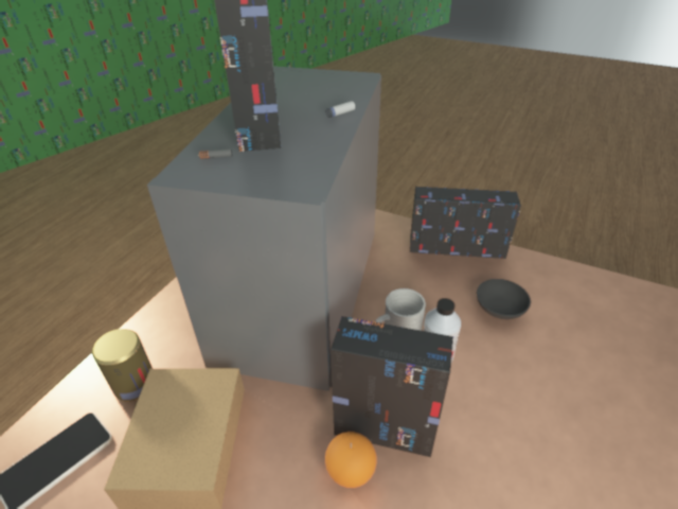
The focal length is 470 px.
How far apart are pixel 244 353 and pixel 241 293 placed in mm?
149

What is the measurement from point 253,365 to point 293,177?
36.6 centimetres

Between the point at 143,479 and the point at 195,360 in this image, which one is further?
the point at 195,360

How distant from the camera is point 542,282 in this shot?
1.022m

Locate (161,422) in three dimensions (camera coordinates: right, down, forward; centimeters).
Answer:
(-26.7, 25.2, 71.1)

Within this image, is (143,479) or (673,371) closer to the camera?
(143,479)

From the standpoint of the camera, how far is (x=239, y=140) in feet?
2.196

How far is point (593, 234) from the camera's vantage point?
2361 millimetres

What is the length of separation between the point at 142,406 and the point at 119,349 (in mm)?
100

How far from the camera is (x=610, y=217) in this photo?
246.8 cm

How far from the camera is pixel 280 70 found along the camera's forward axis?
3.070ft

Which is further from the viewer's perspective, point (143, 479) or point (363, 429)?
point (363, 429)

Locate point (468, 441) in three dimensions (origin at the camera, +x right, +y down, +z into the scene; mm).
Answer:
(205, 295, 748)

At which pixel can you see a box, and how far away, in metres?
(389,383), 0.634 metres

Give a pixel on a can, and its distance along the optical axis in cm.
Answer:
[122,363], 74.7 cm

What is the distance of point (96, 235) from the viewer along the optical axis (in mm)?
2407

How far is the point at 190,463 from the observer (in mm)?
662

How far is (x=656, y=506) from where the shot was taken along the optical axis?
67.1 cm

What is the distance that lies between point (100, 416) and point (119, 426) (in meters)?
0.044
